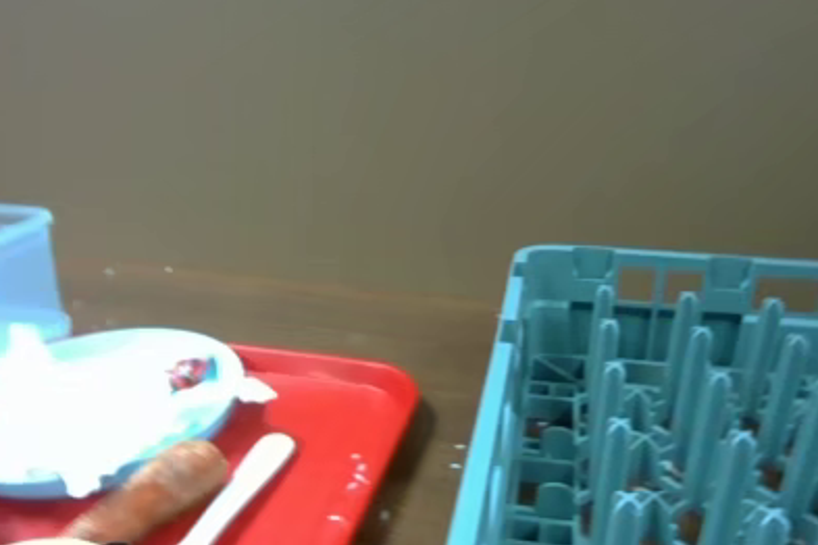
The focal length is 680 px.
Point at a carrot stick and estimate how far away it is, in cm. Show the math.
Location: (184, 475)
Endpoints: (131, 476), (161, 524)
Apparent span = √((161 - 131)² + (524 - 476)²) = 57 px
True span ≈ 2.9 cm
Depth = focal length · true span / apparent span = 680 · 2.9 / 57 = 34.6 cm
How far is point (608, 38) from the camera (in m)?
0.524
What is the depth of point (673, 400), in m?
0.455
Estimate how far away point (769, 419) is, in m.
0.403
